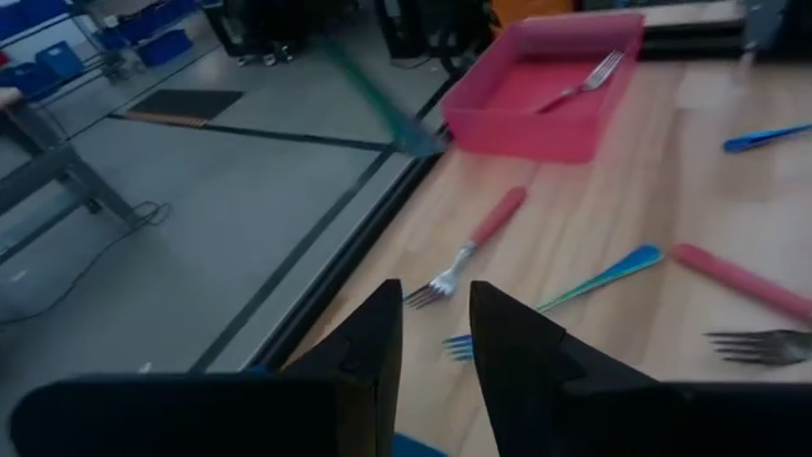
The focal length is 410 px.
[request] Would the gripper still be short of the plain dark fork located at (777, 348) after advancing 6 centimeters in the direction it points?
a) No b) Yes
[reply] b
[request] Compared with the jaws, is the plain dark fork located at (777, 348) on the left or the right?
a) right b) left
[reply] a
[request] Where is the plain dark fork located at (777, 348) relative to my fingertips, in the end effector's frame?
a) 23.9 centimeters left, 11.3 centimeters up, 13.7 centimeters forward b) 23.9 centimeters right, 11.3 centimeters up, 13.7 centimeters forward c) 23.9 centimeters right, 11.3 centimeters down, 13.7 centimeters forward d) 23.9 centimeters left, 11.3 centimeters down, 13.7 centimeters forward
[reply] c
